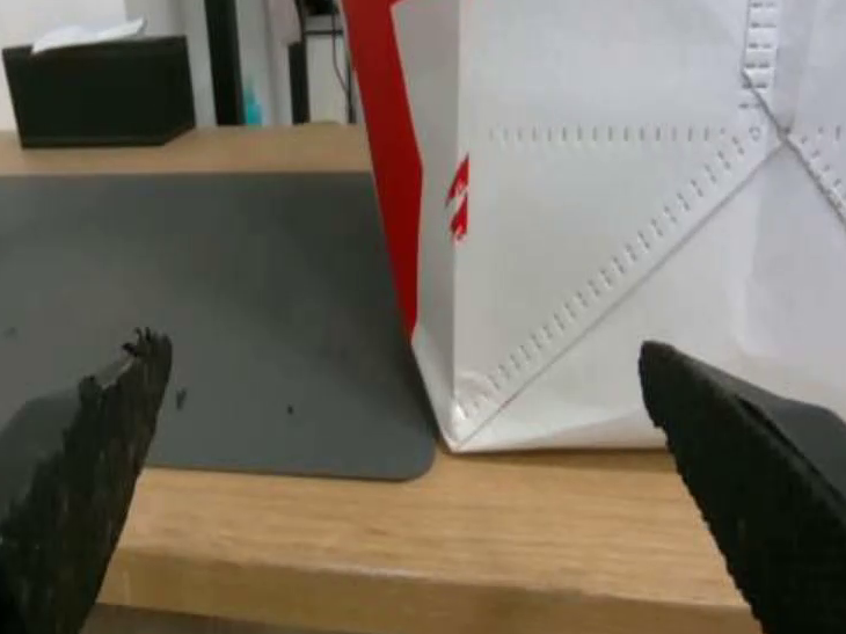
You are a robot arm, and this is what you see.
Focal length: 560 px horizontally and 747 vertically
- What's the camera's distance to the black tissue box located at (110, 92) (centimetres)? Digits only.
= 70.7
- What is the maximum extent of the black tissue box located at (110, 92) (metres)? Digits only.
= 0.227
